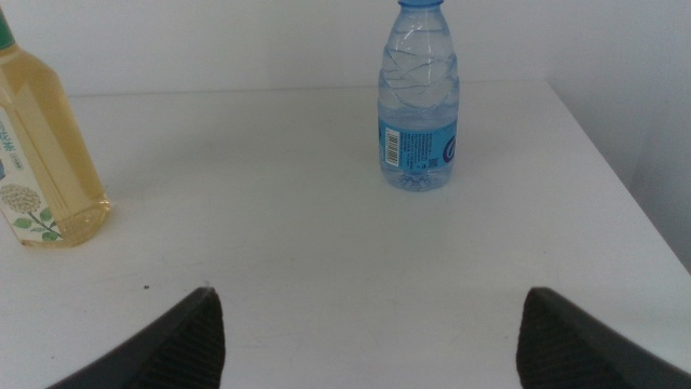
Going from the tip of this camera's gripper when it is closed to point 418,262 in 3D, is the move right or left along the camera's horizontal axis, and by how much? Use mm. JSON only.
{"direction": "right", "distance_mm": 46}

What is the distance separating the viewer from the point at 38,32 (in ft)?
1.972

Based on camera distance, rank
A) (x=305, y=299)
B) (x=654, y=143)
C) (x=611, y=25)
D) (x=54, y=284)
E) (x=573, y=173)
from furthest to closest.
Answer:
(x=654, y=143), (x=611, y=25), (x=573, y=173), (x=54, y=284), (x=305, y=299)

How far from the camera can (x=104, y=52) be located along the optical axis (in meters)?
0.611

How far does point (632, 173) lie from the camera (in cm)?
67.7

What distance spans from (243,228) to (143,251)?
0.077 meters

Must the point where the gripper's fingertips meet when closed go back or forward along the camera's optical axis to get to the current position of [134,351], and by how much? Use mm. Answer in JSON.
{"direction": "back", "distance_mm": 33}

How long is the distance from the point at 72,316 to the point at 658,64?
2.149 ft

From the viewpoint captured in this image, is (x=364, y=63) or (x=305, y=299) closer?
(x=305, y=299)

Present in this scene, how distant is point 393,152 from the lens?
401 mm

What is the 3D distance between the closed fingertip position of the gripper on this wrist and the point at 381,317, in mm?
203

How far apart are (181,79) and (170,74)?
0.015m

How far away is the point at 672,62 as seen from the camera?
1.892ft

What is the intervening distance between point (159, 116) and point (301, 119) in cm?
16.6

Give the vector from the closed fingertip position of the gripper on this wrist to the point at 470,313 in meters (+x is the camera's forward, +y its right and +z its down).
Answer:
(0.195, 0.073, 0.045)

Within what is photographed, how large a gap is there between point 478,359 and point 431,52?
21.0cm

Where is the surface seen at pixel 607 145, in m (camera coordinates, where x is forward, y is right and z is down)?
(0.655, 0.349, -0.065)

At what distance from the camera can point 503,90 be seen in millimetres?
588

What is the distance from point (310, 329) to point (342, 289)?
0.039 metres

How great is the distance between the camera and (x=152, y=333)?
92mm

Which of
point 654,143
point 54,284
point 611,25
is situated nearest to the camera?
point 54,284

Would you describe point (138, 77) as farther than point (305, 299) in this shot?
Yes

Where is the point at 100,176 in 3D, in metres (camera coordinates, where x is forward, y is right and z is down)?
(0.466, -0.232, -0.016)

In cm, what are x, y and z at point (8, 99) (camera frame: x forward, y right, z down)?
(31.3, -21.6, -6.0)

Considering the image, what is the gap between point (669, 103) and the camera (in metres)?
0.583

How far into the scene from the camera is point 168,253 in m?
0.374

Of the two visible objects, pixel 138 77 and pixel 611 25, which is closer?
pixel 611 25
